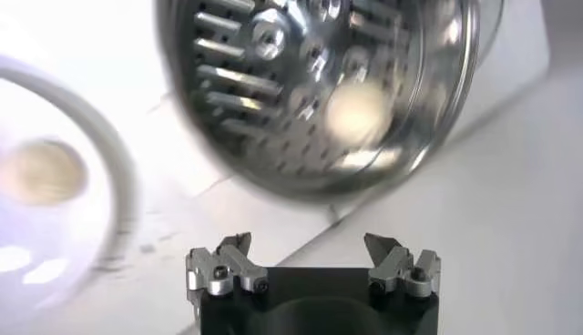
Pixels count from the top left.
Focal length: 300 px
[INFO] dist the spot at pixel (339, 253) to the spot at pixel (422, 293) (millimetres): 409
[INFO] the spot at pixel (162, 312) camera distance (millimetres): 477
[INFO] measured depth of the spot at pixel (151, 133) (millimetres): 421
